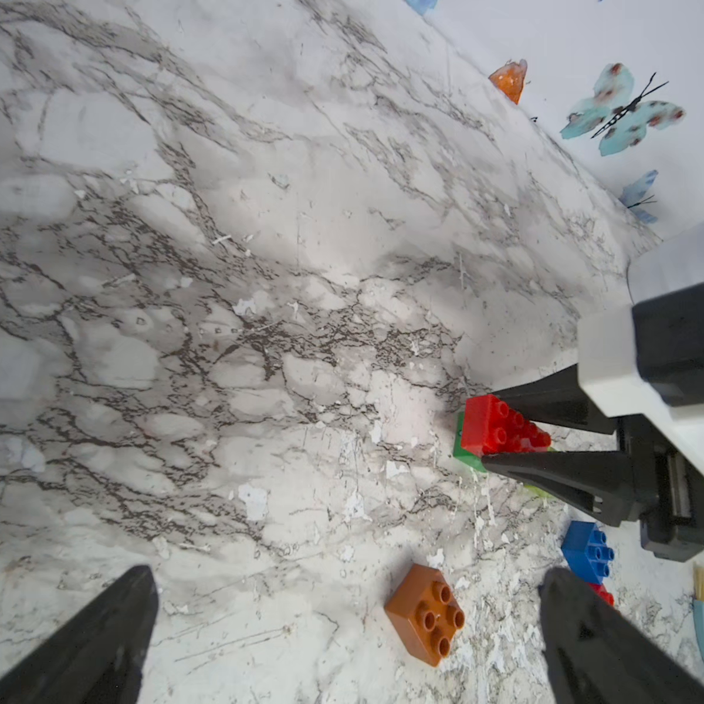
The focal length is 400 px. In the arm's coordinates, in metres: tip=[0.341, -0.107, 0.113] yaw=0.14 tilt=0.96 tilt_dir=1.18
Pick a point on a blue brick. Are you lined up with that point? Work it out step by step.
Blue brick: at (588, 555)
Going straight down, the gripper lands at: (209, 544)
Offset right in the picture ≈ 0.290 m
Offset up in the picture ≈ -0.023 m
Picture right, in the arm's axes = (cos(yaw), sin(yaw)) = (cos(0.14), sin(0.14)) = (0.990, 0.140)
Picture up, in the arm's axes = (-sin(yaw), cos(yaw)) = (-0.140, 0.990)
Move = offset right * picture right + offset up * picture up = 0.290 * (0.990, 0.140) + (-0.023) * (-0.140, 0.990) = (0.290, 0.018) m
Target = tip + move = (0.341, -0.107) + (0.290, 0.018) = (0.631, -0.089) m
Length of the move = sqrt(0.290^2 + 0.018^2) = 0.291 m
Lined up (within 0.02 m)? 0.291 >= 0.02, so no
